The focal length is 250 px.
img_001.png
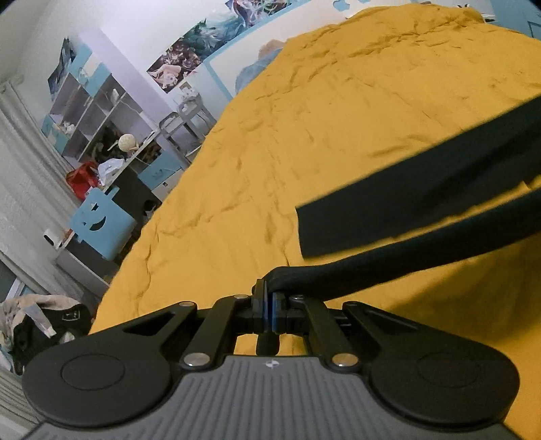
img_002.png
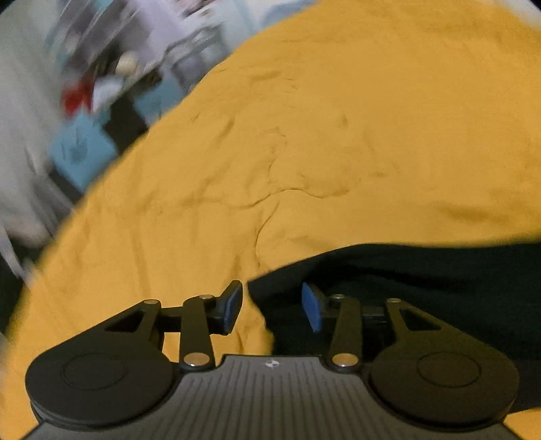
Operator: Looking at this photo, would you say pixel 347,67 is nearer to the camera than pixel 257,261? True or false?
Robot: false
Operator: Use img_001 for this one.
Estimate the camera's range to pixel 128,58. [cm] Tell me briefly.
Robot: The depth is 150.6cm.
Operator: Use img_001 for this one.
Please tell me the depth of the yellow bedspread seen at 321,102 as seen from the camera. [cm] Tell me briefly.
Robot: About 71.9cm from the camera.
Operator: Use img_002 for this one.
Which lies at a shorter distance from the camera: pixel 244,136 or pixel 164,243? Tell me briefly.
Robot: Pixel 164,243 is closer.
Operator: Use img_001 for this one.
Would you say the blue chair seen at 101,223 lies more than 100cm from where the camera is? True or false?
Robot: true
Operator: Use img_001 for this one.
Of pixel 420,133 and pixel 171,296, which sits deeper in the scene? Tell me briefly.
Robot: Pixel 171,296 lies farther out.
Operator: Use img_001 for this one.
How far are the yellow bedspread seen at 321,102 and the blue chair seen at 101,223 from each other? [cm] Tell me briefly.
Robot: Around 160.8cm, point to point.
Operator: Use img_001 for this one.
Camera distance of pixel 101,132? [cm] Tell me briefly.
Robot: It's roughly 196.1cm from the lens.
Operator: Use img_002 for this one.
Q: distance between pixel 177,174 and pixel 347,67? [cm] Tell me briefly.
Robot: Around 43.8cm.
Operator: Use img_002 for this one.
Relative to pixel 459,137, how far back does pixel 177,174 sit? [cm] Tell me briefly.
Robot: 16.2cm, approximately.
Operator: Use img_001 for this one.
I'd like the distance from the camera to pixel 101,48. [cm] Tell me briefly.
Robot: Its depth is about 127.3cm.
